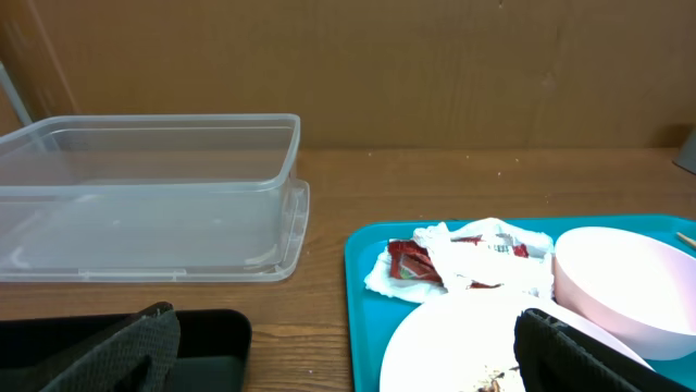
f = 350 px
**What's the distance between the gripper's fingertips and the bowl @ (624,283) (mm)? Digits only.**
341

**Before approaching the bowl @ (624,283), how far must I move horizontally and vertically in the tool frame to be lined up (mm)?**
right: 252 / down: 139

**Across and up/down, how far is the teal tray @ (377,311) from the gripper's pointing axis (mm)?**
right: 25 / down: 149

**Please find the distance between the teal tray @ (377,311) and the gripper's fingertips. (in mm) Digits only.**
219

